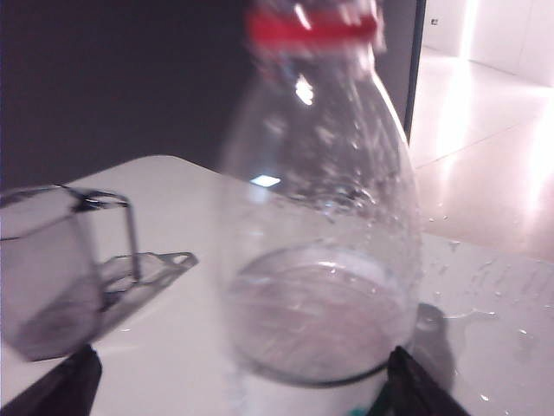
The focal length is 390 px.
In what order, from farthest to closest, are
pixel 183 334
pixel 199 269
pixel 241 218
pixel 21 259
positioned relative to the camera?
pixel 241 218, pixel 199 269, pixel 183 334, pixel 21 259

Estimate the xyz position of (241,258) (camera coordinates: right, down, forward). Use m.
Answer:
(-0.039, 0.051, 0.386)

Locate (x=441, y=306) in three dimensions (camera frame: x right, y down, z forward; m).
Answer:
(0.127, 0.079, 0.315)

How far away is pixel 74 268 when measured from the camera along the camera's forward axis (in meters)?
0.27

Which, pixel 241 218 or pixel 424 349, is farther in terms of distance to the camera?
pixel 241 218

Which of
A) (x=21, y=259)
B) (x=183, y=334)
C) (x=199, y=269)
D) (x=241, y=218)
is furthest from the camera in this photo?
(x=241, y=218)

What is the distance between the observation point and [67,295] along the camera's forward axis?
271 millimetres

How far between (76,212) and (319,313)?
0.19 m

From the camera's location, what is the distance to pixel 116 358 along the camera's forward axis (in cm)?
28.1

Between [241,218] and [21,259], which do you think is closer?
[21,259]

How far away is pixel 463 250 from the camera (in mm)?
381

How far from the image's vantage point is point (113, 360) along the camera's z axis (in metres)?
0.28

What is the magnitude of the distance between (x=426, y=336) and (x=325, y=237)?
0.501 ft

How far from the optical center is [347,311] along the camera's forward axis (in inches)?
12.34

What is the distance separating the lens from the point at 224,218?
0.46 metres

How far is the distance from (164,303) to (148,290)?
0.084ft

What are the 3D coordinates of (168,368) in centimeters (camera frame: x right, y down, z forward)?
(-7.8, 11.1, 27.1)

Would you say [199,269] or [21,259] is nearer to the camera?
[21,259]

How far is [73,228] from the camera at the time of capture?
256 mm

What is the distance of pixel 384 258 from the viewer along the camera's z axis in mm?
375

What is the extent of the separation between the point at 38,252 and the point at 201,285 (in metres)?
0.14

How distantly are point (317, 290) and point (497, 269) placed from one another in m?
0.16

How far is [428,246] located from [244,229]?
192 millimetres
